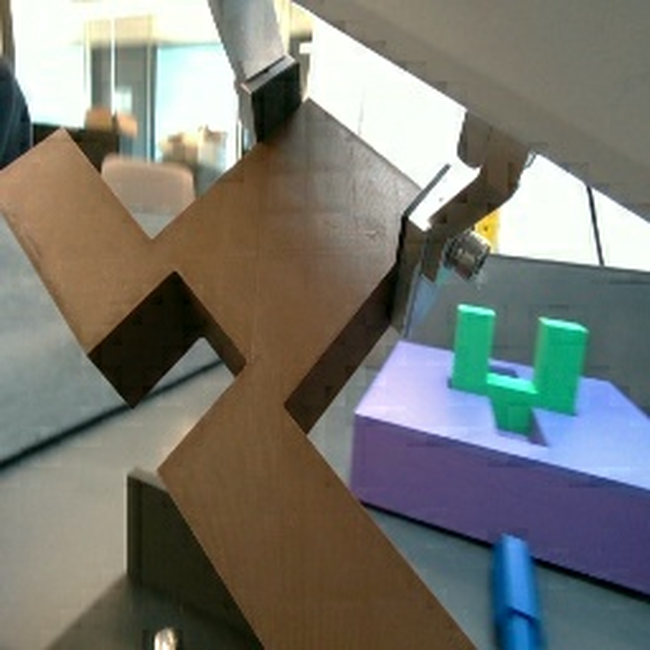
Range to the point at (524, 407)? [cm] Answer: Around 34.1 centimetres
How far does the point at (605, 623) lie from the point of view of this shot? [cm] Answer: Around 22.3 centimetres
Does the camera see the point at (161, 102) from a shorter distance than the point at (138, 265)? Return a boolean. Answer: False
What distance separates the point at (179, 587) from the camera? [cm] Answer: Around 19.7 centimetres
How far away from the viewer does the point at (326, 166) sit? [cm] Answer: Around 12.7 centimetres
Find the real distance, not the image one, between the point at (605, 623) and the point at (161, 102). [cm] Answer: Around 264.0 centimetres
